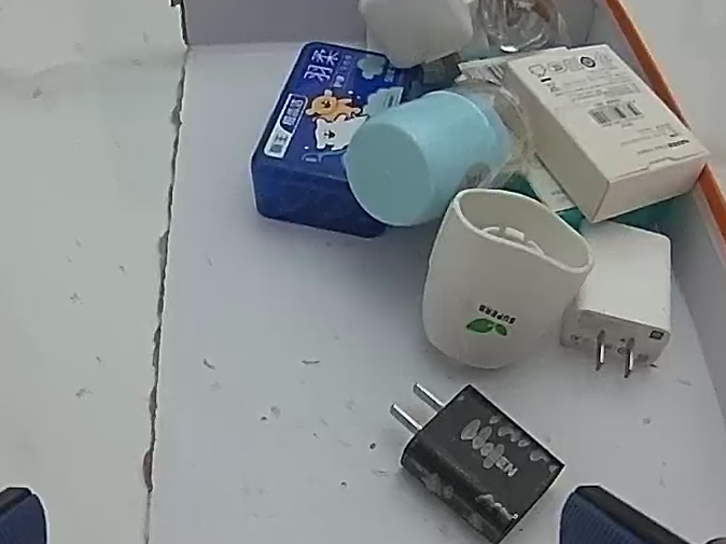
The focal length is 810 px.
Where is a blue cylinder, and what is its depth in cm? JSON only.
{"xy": [417, 158], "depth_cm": 27.1}
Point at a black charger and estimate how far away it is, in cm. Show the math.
Position in the image: (476, 461)
Endpoints: (430, 493), (501, 410)
Size in the image = sqrt((501 - 430)^2 + (493 - 410)^2) = 109 px
True size: about 3.7 cm
Depth = focal length * true size / size in the image = 810 * 3.7 / 109 = 27.5 cm
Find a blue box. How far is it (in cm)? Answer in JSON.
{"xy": [309, 137], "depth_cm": 32.7}
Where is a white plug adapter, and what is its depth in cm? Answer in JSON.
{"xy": [622, 304], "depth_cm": 28.8}
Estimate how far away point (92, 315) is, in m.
0.32
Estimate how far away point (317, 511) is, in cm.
27.0
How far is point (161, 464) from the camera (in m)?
0.28
